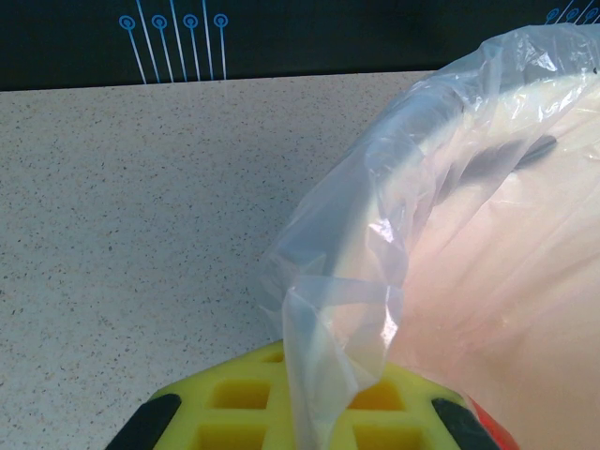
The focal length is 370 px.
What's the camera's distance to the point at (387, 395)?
Roughly 7 cm.

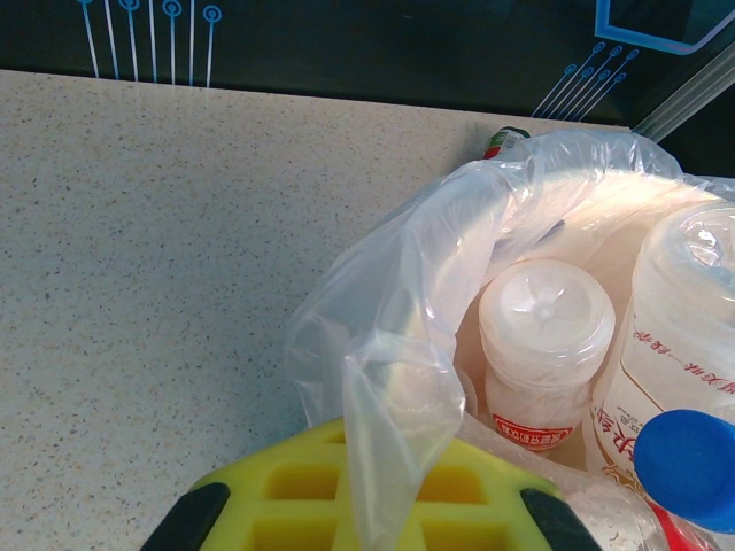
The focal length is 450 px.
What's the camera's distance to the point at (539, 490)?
Roughly 6 cm.

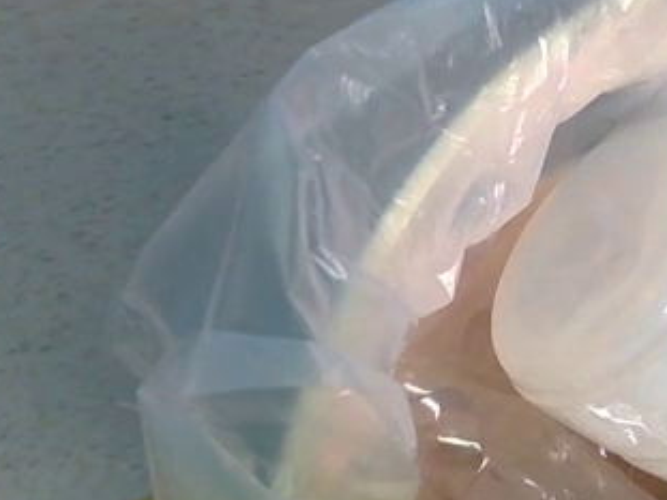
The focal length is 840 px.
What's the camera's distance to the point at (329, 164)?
Roughly 9 cm.

